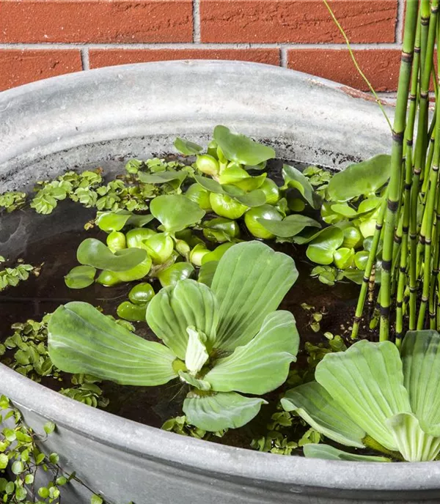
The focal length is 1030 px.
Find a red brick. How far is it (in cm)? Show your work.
Pixel: (179, 54)
Opposite edges: (89, 57), (279, 54)
Apparent size = √((279 − 89)² + (57 − 54)²) = 190 px
True size ≈ 22.8 cm
Distance from the camera = focal length × true size / apparent size = 1030 × 22.8 / 190 = 123.6 cm
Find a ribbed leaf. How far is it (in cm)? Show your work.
Pixel: (105, 349)
Opposite edges: (48, 325), (176, 375)
Apparent size = √((176 − 48)² + (375 − 325)²) = 137 px
True size ≈ 11.3 cm
Distance from the camera = focal length × true size / apparent size = 1030 × 11.3 / 137 = 85.0 cm
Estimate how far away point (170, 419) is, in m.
0.841
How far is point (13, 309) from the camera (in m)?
0.946
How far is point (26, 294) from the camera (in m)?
0.961
